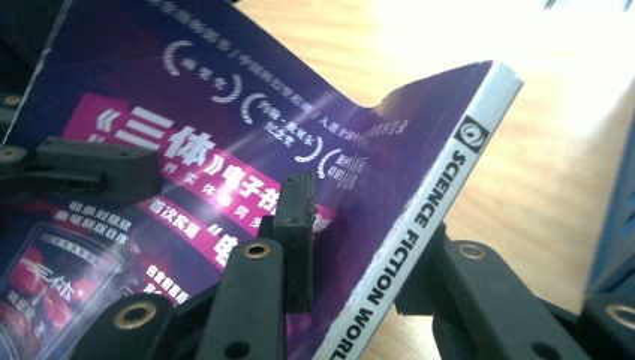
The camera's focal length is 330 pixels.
Point (234, 165) sits 0.157 m from the camera.
From where the picture was taken, point (400, 15) is about 0.384 m away.
Measured from the camera, the farther of point (190, 236) and point (533, 194) is point (533, 194).
Measured from the camera, the farther of point (493, 245) and point (321, 23) is point (321, 23).
